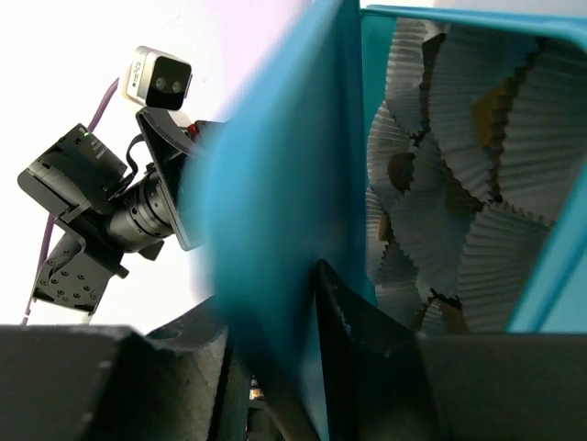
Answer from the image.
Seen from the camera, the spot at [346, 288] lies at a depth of 11 cm.
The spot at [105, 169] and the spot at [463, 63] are 27 cm apart.
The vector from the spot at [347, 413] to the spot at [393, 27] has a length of 21 cm.
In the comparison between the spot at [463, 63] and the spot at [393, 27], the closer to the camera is the spot at [463, 63].
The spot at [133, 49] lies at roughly 56 cm from the camera.
